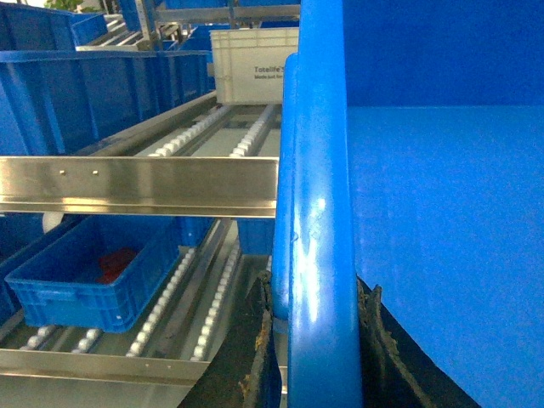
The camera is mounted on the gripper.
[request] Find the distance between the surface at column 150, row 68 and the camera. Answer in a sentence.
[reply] The estimated depth of the surface at column 150, row 68 from the camera is 0.909 meters.
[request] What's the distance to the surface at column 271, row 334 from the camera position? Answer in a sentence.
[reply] Judging by eye, the surface at column 271, row 334 is 0.082 meters from the camera.
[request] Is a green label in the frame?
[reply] no
